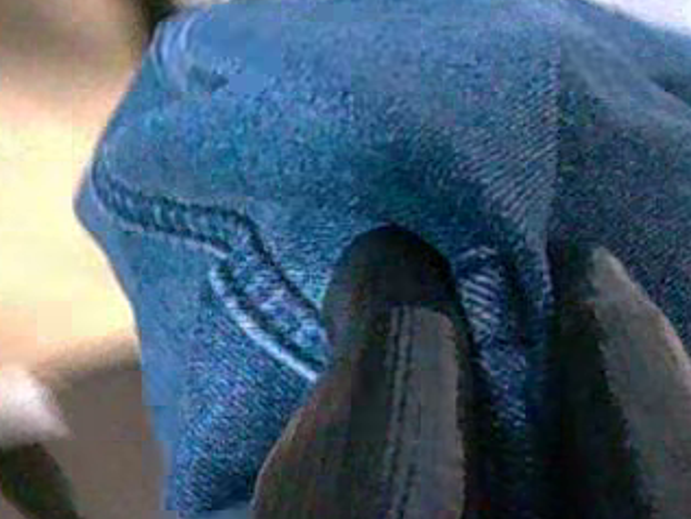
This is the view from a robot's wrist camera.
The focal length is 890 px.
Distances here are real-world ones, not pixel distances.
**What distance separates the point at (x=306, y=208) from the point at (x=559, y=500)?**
approx. 1.8 in

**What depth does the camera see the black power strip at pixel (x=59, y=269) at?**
not found

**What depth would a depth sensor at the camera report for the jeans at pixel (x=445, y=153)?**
approx. 3.5 in

